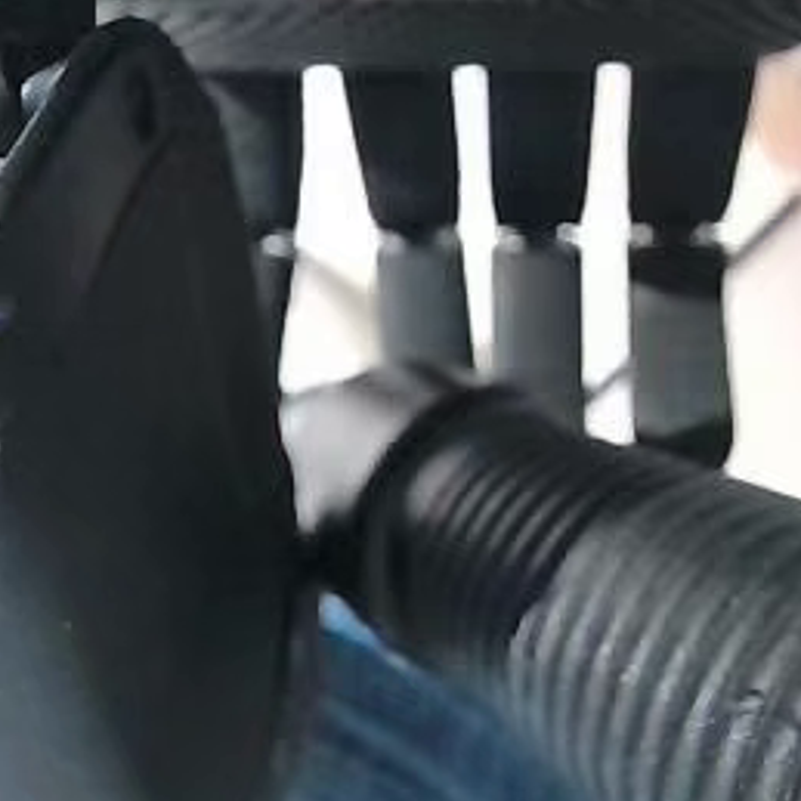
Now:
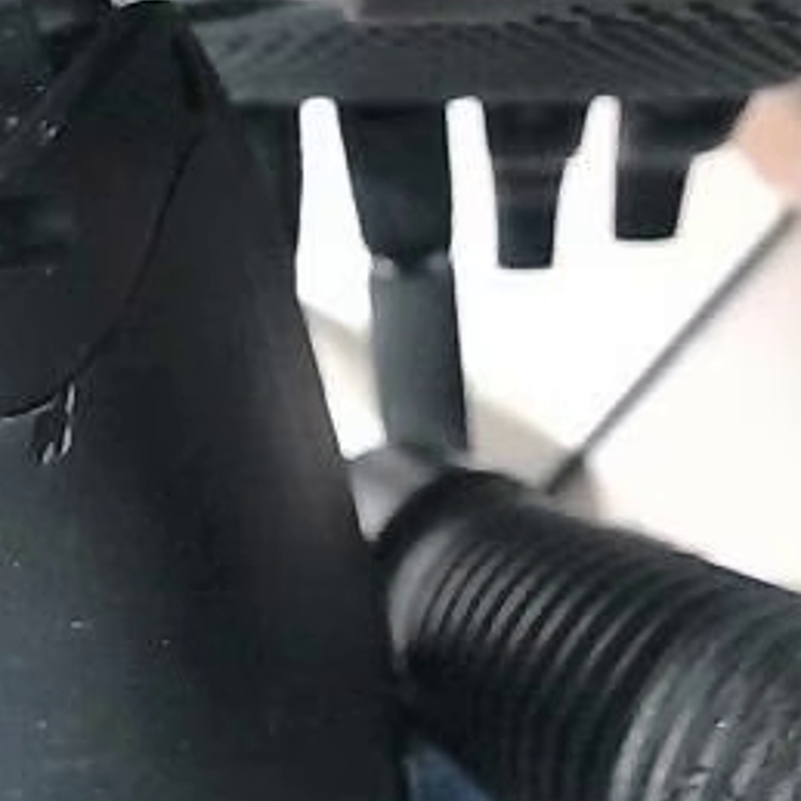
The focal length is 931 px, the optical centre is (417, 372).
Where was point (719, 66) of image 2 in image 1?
on the gripper
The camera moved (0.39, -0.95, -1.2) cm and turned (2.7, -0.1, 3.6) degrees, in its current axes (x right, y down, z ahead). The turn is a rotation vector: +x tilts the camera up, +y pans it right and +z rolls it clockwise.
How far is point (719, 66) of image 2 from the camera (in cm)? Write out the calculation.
Same point in image 1: it moves with the camera, so can't triangulate
Estimated depth ≈ 9.0 cm
